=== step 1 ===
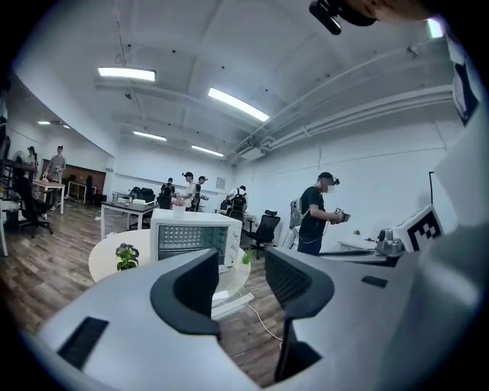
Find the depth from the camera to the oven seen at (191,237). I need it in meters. 0.67
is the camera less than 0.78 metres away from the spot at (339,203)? No
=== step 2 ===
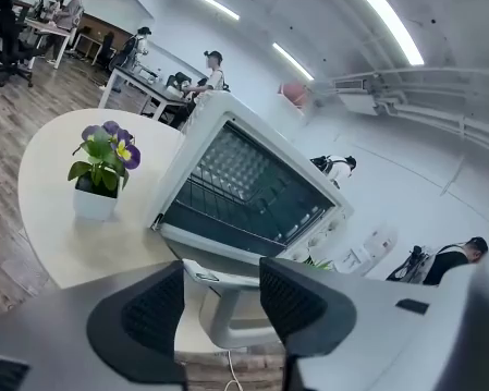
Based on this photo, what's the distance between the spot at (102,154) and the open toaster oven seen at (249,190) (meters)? 0.48
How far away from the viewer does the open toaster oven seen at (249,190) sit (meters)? 0.59
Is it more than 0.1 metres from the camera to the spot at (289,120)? Yes
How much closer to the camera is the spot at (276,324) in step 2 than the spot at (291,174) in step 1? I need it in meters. 2.90
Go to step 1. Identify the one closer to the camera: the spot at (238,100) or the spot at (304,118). spot at (238,100)
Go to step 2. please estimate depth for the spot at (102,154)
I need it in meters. 0.16
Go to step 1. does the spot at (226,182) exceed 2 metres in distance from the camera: Yes
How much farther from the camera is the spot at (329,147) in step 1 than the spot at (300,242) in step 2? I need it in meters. 1.75
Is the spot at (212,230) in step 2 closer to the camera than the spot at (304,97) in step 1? Yes
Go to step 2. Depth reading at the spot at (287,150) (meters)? 0.24
